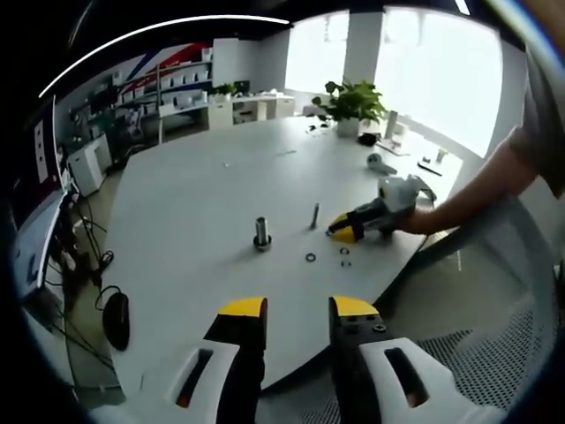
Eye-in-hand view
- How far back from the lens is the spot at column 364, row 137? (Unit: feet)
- 3.0 feet.
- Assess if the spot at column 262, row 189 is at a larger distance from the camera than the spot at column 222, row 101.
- No.
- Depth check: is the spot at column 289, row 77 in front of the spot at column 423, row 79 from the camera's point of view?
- No.
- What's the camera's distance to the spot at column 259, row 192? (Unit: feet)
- 1.6 feet.
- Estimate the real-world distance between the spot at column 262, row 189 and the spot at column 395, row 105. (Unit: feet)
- 8.5 feet.
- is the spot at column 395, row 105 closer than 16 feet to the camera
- Yes.
